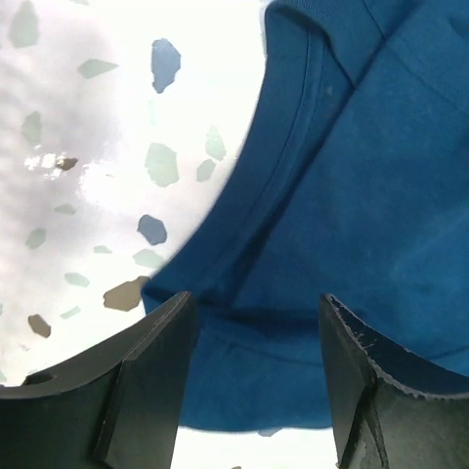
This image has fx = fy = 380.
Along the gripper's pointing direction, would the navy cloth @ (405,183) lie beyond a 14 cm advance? no
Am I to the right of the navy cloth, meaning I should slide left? no
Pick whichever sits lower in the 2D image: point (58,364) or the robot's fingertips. point (58,364)
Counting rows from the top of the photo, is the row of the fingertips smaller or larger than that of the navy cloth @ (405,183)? larger
